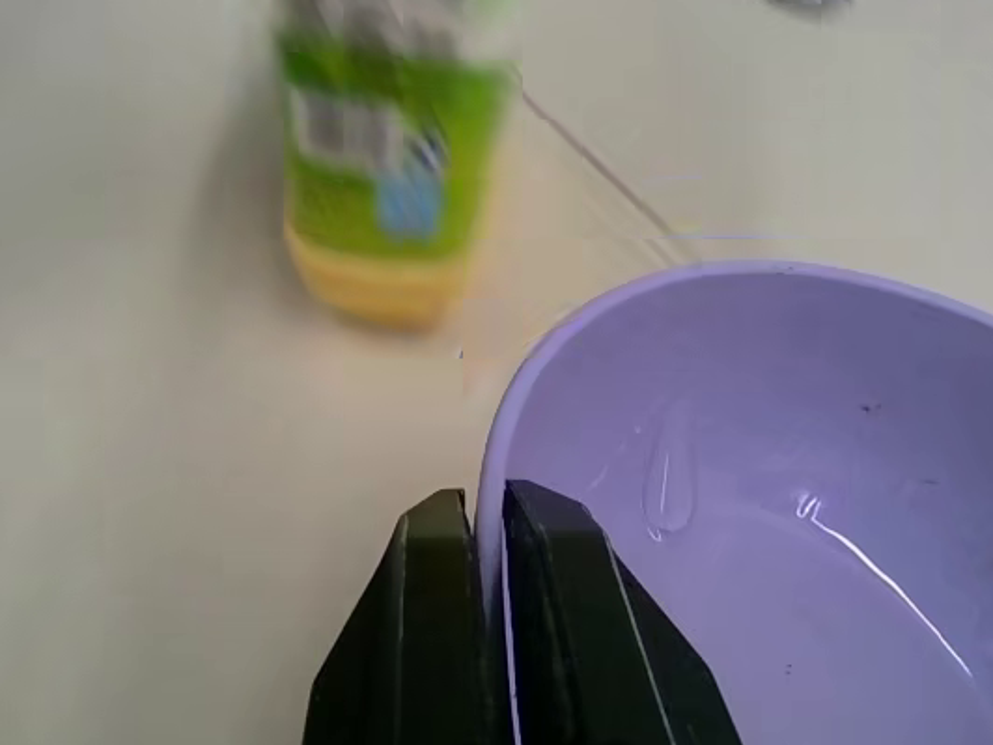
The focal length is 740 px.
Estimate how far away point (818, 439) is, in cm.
14.6
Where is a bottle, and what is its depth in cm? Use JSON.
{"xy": [398, 84], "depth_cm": 16.1}
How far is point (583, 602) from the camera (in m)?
0.069
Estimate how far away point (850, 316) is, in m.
0.131
